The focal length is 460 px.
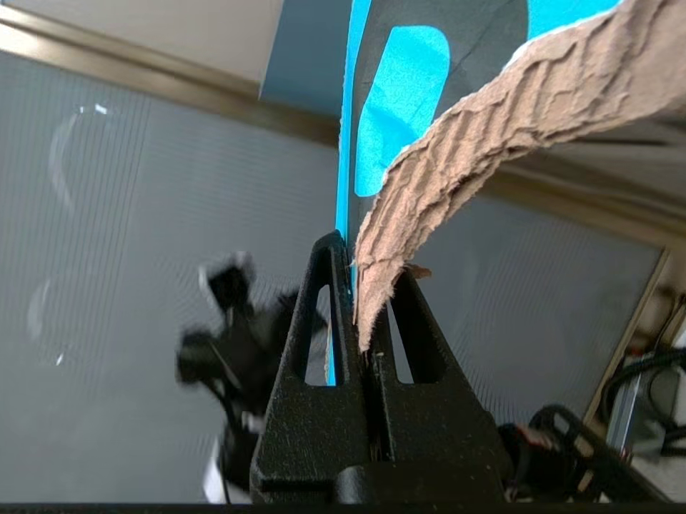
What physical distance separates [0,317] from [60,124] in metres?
0.347

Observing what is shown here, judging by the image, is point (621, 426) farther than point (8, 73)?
Yes

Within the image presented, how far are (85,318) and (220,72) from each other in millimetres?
475

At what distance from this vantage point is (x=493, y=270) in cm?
92.7

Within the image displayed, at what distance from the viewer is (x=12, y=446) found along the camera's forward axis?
0.789 m

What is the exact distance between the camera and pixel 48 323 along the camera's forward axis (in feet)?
2.485

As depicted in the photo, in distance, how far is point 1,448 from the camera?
78.7 cm

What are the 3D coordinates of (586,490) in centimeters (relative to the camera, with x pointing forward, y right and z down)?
(55.9, 29.0, 27.9)

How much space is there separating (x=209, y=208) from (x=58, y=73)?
30.4 cm

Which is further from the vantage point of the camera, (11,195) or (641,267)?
(641,267)

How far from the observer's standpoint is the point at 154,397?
816 mm

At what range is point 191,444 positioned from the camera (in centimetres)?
84.6

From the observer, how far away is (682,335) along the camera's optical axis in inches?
38.02

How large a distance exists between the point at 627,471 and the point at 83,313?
813mm

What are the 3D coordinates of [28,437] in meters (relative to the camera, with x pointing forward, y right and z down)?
(0.791, -0.573, 0.330)

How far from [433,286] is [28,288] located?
0.729 m

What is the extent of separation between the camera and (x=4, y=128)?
675 mm

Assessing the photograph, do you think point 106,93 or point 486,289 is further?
point 486,289

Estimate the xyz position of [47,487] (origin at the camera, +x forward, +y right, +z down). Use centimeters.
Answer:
(81.6, -55.4, 43.4)

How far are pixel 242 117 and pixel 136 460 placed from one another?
660 millimetres

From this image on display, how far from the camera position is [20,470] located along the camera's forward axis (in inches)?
31.51
